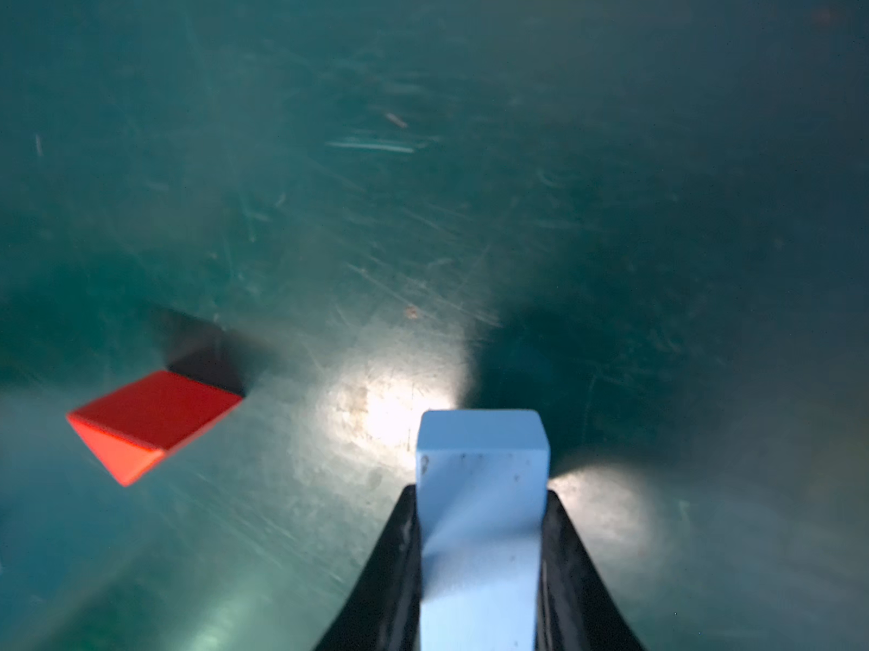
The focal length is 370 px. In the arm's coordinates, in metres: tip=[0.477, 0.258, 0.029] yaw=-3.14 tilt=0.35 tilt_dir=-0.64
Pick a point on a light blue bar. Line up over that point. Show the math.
Light blue bar: at (480, 450)
Spot straight below the gripper: (479, 528)
Offset right in the image ≈ 0.002 m
Offset up in the image ≈ 0.027 m
Image right, in the arm's axes = (cos(yaw), sin(yaw)) = (cos(-3.14), sin(-3.14)) = (-1.000, -0.002)
Image up, in the arm's axes = (-sin(yaw), cos(yaw)) = (0.002, -1.000)
Move = offset right × image right + offset up × image up = 0.002 × (-1.000, -0.002) + 0.027 × (0.002, -1.000) = (-0.002, -0.027) m
New position = tip + move = (0.477, 0.258) + (-0.002, -0.027) = (0.475, 0.231) m
Length of the move = √((-0.002)² + (-0.027)²) = 0.027 m
Already lined up (within 0.02 m)? 0.027 ≥ 0.02, so no
